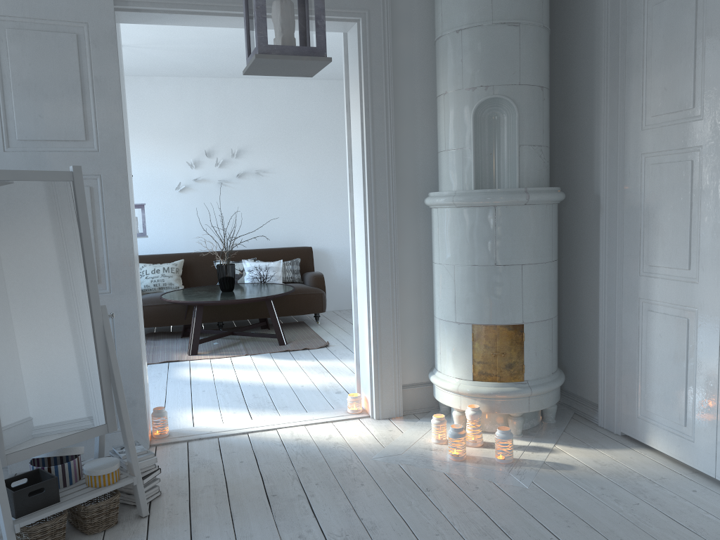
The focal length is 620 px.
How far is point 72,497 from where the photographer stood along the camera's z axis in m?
2.47

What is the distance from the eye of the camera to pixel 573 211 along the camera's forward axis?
3725mm

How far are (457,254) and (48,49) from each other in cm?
227

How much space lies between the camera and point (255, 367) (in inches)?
202

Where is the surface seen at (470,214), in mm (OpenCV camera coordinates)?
(580, -355, 3284)

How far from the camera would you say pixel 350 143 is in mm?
3858

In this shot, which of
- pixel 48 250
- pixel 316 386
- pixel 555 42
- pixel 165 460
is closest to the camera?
pixel 48 250

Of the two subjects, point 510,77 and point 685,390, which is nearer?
point 685,390

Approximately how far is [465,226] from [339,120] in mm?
4656

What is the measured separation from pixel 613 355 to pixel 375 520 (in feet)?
5.40

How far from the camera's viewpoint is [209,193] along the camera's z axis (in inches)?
285

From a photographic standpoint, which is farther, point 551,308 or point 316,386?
point 316,386

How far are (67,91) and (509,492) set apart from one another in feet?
9.24

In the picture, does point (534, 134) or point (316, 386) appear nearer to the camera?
point (534, 134)

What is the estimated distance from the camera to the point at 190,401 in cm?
428

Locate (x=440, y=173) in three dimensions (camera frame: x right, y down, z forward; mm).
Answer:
(455, -611, 3521)

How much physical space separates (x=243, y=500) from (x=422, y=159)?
7.05 ft

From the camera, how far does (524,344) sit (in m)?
3.32

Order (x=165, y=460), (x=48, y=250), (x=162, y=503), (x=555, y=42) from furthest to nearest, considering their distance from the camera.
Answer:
(x=555, y=42) > (x=165, y=460) > (x=162, y=503) > (x=48, y=250)

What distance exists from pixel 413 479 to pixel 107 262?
187 cm

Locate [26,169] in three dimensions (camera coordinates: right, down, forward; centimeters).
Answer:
(-161, -54, 301)

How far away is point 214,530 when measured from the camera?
8.27ft

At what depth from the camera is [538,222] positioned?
10.8 ft
